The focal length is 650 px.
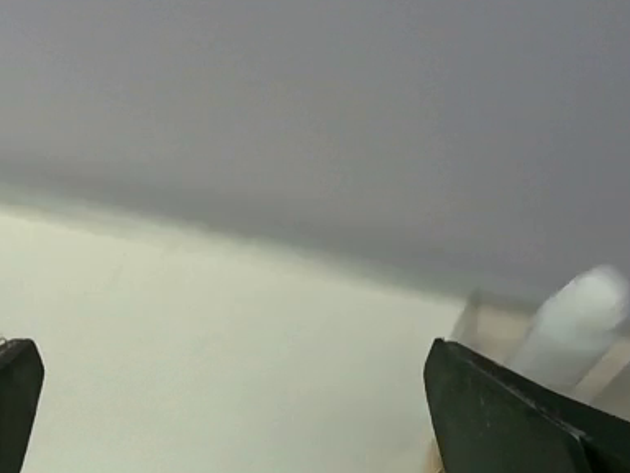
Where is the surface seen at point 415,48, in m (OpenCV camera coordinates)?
(0.059, -0.112, 0.403)

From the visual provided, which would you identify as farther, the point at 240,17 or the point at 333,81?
the point at 333,81

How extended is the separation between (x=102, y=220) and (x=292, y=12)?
0.28m

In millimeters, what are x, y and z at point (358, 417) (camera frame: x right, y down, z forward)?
(31, 133, 478)

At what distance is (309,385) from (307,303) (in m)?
0.07

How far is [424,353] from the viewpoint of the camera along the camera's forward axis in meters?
0.52

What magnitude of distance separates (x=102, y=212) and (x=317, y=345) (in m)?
0.24

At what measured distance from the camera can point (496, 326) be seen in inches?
20.09

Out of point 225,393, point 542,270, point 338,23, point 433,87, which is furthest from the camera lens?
point 542,270

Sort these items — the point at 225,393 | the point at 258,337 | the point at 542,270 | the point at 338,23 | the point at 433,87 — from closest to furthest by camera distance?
the point at 338,23 < the point at 433,87 < the point at 225,393 < the point at 258,337 < the point at 542,270

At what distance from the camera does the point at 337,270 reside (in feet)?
1.84

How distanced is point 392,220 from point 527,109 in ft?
0.47

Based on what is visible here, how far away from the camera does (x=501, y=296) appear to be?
559 millimetres

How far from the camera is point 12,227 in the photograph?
554 millimetres

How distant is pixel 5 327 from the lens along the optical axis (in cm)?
49.3

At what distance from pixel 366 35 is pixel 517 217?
0.19 meters

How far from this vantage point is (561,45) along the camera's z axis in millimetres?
386

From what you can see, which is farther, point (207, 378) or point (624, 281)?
point (624, 281)

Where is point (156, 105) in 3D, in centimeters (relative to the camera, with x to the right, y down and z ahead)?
(-11.8, -9.7, 47.6)

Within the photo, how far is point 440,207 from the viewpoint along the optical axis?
509 millimetres

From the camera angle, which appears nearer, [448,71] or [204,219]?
[448,71]

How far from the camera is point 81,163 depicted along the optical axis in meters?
0.55

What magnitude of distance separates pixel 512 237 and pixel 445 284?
70 mm
